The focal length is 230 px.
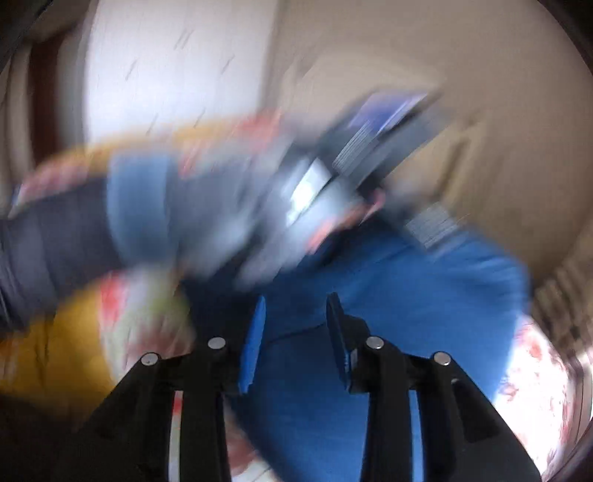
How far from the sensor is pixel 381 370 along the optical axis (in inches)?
2.40

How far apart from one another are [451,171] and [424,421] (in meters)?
1.192

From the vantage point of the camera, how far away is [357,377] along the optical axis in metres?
0.065

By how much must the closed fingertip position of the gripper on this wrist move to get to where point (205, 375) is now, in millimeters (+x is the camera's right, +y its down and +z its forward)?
(-29, 3, -71)

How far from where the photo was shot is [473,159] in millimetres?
803

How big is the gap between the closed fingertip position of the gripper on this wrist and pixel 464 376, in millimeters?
96

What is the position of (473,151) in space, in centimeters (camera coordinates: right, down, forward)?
(84.4, -44.0, 77.6)

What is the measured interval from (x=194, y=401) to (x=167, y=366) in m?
0.026

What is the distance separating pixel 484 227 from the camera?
0.842 meters

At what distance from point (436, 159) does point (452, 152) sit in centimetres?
10.4

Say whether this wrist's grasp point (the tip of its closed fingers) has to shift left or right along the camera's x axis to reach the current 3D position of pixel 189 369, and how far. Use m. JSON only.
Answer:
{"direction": "left", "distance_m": 0.035}

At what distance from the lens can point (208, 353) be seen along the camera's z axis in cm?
6.8

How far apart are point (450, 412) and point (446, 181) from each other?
1.196 metres

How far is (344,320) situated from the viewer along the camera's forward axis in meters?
0.092

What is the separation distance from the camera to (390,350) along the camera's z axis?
0.229 feet

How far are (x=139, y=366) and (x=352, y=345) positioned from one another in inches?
3.06

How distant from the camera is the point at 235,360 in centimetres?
7.2

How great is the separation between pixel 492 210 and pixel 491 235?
0.123 m

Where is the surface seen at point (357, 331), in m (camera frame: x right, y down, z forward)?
(0.025, 0.035, 0.085)

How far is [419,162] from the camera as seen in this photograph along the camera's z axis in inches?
40.22

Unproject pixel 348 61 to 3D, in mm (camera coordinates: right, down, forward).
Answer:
(312, -1074, 1006)
